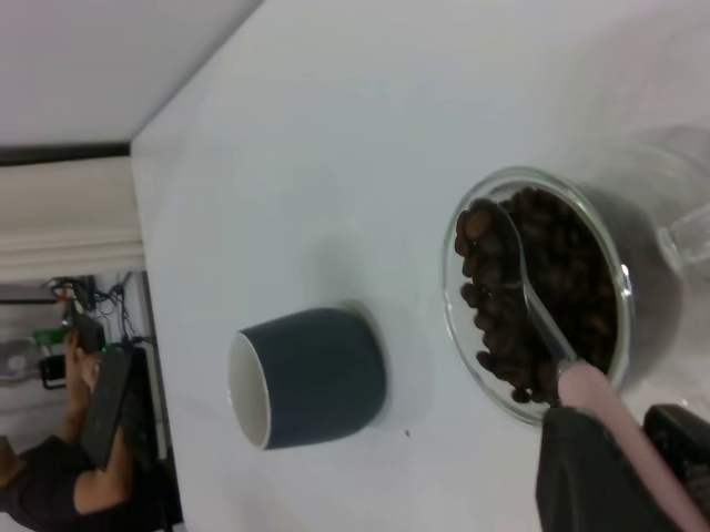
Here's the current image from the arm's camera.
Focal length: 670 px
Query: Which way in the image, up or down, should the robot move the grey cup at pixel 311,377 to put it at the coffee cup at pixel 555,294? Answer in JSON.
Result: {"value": "up"}
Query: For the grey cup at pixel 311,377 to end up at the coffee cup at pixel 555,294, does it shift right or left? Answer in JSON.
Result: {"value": "right"}
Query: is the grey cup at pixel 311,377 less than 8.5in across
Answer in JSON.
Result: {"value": true}
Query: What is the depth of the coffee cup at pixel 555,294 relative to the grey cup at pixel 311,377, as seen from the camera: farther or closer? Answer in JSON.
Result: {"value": "closer"}
